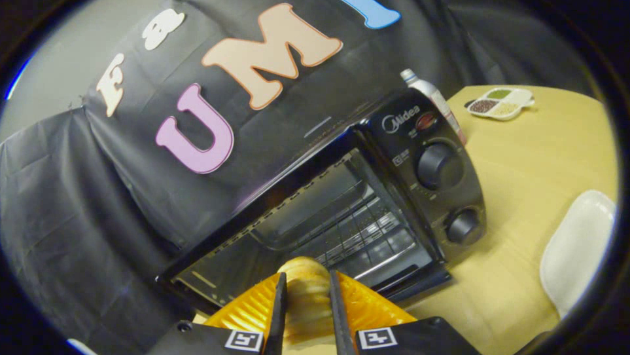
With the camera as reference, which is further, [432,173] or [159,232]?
[159,232]

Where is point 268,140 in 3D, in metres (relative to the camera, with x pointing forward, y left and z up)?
(0.624, 0.138, 0.128)

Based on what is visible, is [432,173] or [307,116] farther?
[307,116]

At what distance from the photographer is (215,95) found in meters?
0.57

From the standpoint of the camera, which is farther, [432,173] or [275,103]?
[275,103]

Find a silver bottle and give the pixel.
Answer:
(432, 98)

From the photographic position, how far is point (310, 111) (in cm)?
58.7

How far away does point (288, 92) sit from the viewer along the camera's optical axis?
0.57m

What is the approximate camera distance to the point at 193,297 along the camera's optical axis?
182 mm

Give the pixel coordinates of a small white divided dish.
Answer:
(501, 103)

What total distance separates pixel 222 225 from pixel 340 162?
105mm

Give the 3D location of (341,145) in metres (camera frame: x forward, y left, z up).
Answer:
(0.135, -0.017, 0.023)

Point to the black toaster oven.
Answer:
(345, 208)

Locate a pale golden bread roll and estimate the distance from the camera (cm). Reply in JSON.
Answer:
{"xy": [305, 294], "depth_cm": 11.1}

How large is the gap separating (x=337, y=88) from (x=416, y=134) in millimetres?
501

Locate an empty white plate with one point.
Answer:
[576,248]

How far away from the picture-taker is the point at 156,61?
51.8 cm

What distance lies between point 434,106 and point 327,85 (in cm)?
49.9

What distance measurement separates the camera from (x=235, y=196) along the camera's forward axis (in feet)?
2.31

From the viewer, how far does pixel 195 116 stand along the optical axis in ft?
1.96

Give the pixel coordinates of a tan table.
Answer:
(527, 169)

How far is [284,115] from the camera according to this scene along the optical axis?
0.59m

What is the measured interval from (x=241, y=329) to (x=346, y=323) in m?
0.05
